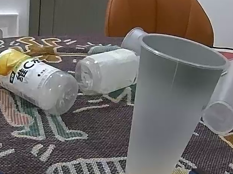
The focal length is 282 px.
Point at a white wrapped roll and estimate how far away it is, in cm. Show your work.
Position in the image: (108, 75)
Endpoints: (103, 52), (112, 92)
Span in pixels = √((112 - 103)² + (92 - 52)²) = 41 px
Real span ≈ 6.5 cm
Depth = focal length × real span / span in pixels = 282 × 6.5 / 41 = 44.7 cm
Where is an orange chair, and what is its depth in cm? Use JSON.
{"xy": [159, 11], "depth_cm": 103.6}
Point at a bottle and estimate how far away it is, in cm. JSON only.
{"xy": [35, 82], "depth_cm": 37.1}
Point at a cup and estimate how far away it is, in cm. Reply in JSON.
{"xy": [168, 108], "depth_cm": 23.7}
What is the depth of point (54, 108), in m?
0.382
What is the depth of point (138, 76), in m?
0.250
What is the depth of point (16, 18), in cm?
173.5
